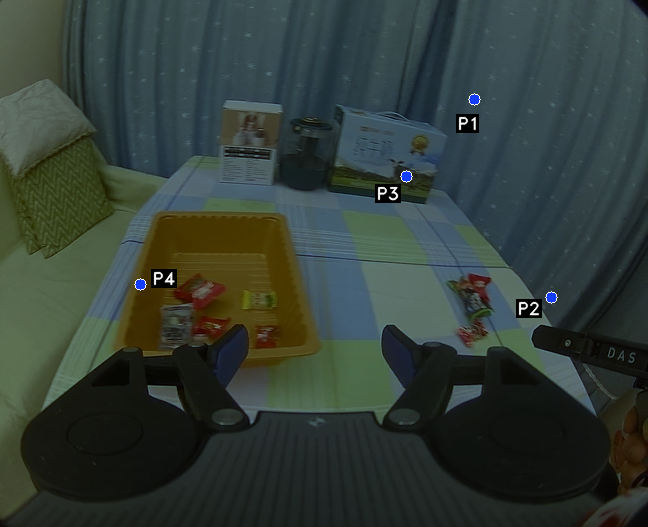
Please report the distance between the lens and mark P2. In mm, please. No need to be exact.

1033

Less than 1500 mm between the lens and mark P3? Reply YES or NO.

YES

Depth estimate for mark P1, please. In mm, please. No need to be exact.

768

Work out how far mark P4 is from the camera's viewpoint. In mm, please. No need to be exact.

321

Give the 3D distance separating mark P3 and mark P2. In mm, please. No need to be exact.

935

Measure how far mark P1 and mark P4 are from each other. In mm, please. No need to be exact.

988

